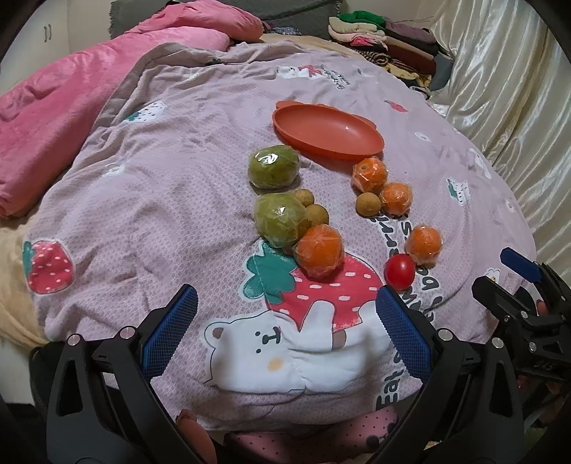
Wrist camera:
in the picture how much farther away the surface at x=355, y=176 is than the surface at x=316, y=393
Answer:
9.4cm farther.
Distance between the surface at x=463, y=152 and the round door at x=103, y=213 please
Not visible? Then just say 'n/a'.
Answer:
n/a
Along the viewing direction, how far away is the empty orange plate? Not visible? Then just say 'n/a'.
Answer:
Approximately 29.5cm.
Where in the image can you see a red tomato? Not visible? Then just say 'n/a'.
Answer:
x=400, y=270
